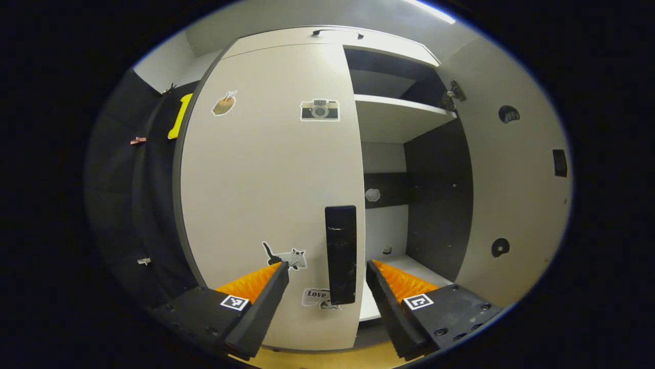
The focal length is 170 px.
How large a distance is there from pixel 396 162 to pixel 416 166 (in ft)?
0.256

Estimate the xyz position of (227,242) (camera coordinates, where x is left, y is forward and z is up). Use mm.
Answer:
(128, 172, -81)

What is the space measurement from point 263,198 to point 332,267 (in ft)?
0.375

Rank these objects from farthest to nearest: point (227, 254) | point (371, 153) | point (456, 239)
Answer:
point (371, 153)
point (456, 239)
point (227, 254)

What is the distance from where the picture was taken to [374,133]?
0.412 meters

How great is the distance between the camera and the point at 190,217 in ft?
0.546

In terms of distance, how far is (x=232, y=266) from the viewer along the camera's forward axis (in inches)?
6.74

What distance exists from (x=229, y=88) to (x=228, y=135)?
10.0 cm

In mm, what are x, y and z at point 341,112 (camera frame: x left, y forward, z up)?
(-18, 188, 107)

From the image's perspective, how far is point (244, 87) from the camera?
177mm

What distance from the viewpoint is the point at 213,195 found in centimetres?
17.1

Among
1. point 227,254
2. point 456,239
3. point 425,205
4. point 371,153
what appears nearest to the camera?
point 227,254

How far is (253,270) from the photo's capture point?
0.571ft

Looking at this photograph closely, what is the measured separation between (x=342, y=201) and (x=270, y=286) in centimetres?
12.6

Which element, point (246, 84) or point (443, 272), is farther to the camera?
point (443, 272)

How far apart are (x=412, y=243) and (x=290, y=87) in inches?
22.63

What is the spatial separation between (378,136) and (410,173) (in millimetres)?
176

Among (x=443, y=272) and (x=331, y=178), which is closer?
(x=331, y=178)

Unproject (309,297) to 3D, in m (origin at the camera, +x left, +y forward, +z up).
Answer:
(0.025, 0.180, -0.177)

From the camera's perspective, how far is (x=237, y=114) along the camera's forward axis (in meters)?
0.176

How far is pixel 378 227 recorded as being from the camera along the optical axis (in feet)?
1.674

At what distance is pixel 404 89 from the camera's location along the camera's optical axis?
38.5 centimetres
